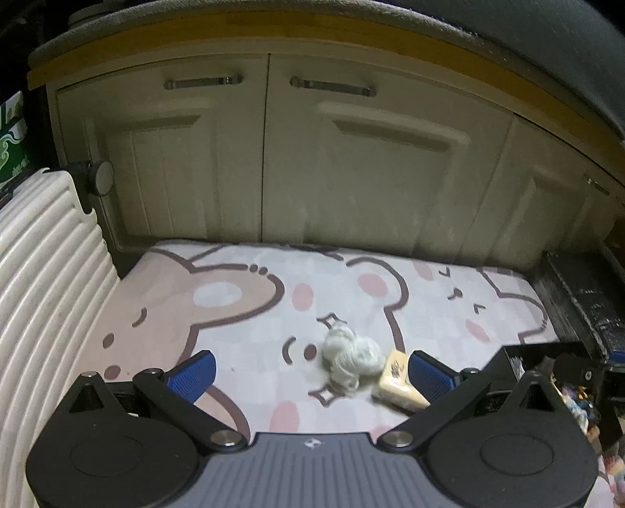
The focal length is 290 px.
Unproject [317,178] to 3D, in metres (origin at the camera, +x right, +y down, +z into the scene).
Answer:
(0.007, -0.161, 0.383)

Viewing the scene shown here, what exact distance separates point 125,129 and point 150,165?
7.0cm

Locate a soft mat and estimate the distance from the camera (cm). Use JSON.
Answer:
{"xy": [242, 313], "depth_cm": 34.8}

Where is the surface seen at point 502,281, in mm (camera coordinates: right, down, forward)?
(351, -29, 467)

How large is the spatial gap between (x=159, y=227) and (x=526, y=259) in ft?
2.208

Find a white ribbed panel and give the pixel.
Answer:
(43, 281)

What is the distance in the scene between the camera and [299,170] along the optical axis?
0.373m

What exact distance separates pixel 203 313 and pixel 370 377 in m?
0.205

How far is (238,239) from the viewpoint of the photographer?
0.450m

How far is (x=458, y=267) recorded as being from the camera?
18.81 inches

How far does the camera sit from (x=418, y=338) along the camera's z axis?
0.368m

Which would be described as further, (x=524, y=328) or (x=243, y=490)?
(x=524, y=328)

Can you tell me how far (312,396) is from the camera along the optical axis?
28.5 centimetres

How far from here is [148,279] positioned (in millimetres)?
368

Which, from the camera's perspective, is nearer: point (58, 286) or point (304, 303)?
point (58, 286)

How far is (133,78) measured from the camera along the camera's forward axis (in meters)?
0.252

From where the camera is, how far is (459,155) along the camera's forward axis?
0.345 meters

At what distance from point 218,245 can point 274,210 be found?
0.101 m

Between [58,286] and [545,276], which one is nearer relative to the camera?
[58,286]
